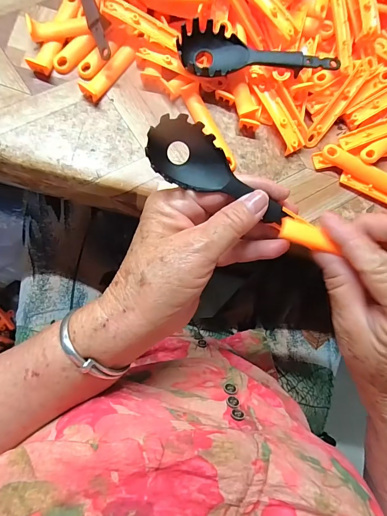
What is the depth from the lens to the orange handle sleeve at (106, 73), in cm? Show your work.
Edge pixels: (83, 94), (135, 51)
Actual span across the view ≈ 5.5 cm
Apparent span = √((135 − 83)² + (94 − 51)²) = 67 px
Focal length ≈ 320 px
Distance = focal length × actual span ÷ apparent span = 320 × 5.5 ÷ 67 = 26.3 cm
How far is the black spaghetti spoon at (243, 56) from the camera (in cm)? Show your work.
Edge pixels: (184, 24), (333, 70)
Actual span across the view ≈ 12.5 cm
Apparent span = √((333 − 184)² + (70 − 24)²) = 156 px
Distance = focal length × actual span ÷ apparent span = 320 × 12.5 ÷ 156 = 25.6 cm
